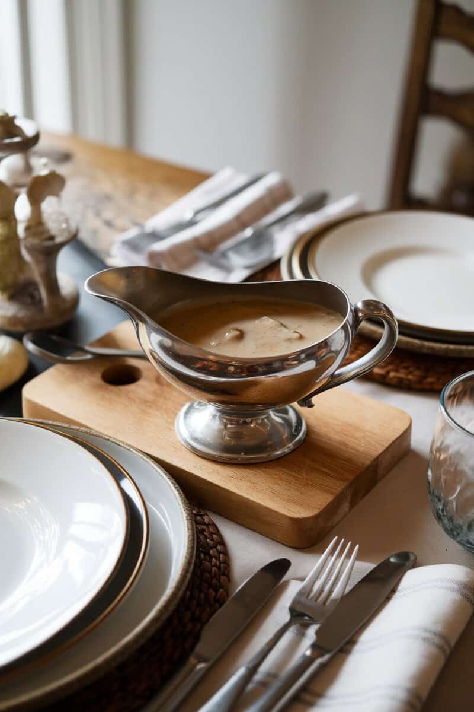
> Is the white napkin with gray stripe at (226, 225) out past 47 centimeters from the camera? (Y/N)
Y
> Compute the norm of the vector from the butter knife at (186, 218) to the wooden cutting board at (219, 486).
Approximately 43.1 centimeters
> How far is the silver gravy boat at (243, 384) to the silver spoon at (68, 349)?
Approximately 22.4 centimeters
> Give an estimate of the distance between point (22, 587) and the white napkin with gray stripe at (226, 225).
Approximately 51.3 centimeters
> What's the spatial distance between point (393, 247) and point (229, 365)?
Approximately 34.9 centimeters
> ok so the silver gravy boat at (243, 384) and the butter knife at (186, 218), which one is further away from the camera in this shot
The butter knife
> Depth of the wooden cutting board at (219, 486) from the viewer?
Approximately 74.6 centimeters
